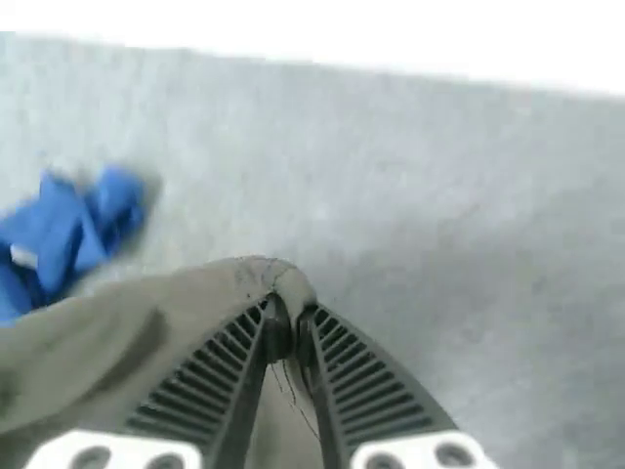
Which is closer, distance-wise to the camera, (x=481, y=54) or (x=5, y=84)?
(x=481, y=54)

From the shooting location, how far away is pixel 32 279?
31.8 centimetres

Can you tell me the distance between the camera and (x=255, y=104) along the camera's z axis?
380 millimetres

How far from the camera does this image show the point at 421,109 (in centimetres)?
35.3

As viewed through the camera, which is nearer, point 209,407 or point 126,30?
point 209,407

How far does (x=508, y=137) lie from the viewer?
33.4 centimetres

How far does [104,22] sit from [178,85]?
115 millimetres

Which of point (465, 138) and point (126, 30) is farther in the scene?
point (126, 30)

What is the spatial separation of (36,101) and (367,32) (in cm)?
31.5

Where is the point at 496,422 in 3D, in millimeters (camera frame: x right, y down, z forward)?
(109, 117, 276)

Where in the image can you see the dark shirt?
(117, 342)

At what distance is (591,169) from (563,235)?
56 millimetres

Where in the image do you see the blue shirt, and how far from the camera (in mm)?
(63, 231), 307 mm

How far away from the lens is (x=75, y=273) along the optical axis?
341mm

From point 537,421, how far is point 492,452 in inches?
1.33

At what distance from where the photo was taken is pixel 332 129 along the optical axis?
0.360 m

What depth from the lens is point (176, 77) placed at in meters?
0.402

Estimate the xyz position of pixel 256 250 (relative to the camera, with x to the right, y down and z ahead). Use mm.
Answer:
(-50, 12, 336)

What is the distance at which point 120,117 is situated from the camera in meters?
0.396
